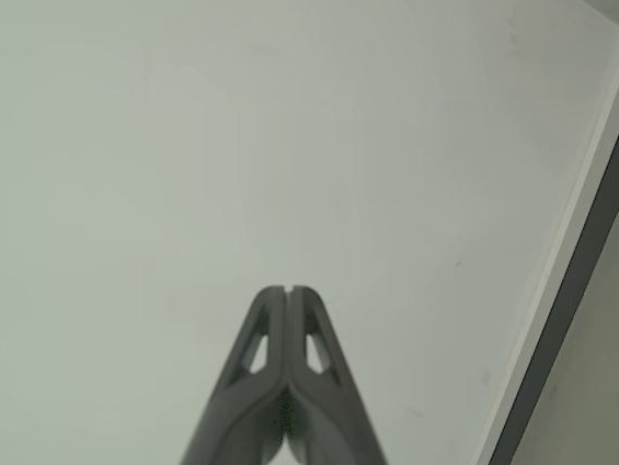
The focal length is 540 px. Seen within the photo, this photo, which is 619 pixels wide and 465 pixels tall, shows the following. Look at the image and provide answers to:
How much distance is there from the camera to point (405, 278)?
740 millimetres

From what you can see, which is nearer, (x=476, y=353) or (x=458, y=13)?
(x=458, y=13)

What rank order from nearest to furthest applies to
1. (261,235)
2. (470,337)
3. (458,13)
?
(458,13) < (261,235) < (470,337)

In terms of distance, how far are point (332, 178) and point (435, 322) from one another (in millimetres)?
277

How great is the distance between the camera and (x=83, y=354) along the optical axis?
75.1 centimetres

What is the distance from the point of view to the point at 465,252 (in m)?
0.732

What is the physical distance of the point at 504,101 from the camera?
64.6cm

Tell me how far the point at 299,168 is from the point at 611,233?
0.437 meters

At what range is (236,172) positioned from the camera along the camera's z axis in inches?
25.69

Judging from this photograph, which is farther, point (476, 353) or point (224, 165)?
point (476, 353)

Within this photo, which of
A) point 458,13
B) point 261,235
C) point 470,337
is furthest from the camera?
point 470,337

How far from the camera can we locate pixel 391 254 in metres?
0.722

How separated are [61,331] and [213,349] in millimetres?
213

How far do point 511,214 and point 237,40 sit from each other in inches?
16.11

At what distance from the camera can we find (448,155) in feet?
2.193

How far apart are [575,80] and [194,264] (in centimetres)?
51.9

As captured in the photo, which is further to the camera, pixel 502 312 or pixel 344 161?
pixel 502 312

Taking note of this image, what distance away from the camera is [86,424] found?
0.808 metres

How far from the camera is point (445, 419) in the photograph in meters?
0.867

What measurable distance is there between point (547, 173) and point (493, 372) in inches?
12.78

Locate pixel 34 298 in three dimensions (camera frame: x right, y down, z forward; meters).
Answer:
(-0.374, 0.089, 0.705)

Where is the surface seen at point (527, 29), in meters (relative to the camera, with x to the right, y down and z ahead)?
(0.242, -0.226, 0.613)

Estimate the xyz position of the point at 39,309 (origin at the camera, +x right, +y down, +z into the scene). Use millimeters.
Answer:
(-371, 106, 713)
